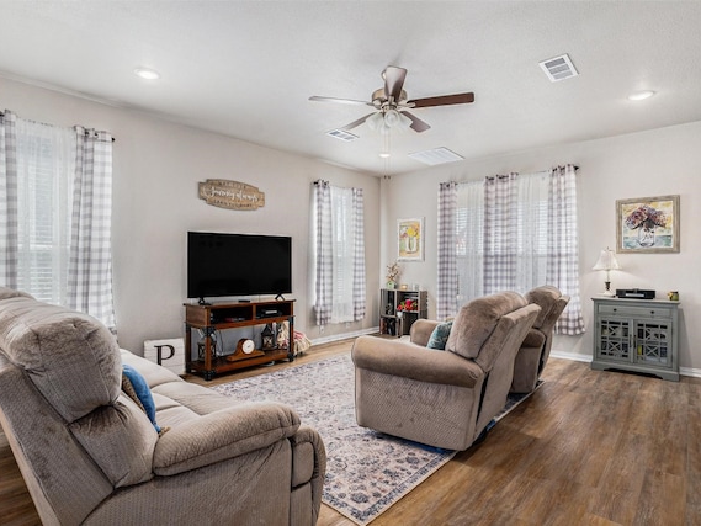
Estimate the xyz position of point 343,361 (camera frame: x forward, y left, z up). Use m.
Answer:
(4.90, 0.09, -1.18)

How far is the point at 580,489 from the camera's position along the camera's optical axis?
7.27 ft

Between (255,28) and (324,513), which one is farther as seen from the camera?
(255,28)

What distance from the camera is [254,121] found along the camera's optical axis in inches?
171

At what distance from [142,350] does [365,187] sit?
4202 mm

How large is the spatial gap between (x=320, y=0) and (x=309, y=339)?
434 centimetres

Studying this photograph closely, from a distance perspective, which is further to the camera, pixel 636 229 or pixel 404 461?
pixel 636 229

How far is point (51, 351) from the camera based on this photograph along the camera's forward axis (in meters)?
1.02

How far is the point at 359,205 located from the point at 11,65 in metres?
4.44

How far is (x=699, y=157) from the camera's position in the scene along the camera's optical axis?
4523mm

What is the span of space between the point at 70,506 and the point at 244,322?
334cm

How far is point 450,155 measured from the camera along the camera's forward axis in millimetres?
5790

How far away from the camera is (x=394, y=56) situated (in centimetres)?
300

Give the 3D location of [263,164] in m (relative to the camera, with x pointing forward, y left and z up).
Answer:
(5.24, 1.13, 1.27)

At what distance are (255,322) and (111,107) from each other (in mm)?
2570

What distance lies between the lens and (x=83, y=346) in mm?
1059

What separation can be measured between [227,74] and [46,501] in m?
3.06

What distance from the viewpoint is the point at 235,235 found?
4.69 metres

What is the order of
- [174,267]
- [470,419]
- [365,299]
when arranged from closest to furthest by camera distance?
[470,419], [174,267], [365,299]

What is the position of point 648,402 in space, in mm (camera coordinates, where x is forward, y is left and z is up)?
(3649, -2580, -1207)

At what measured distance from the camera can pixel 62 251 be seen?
3.51m

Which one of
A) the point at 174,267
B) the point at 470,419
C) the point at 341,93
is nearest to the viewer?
the point at 470,419

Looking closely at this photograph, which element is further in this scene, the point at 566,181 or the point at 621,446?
the point at 566,181
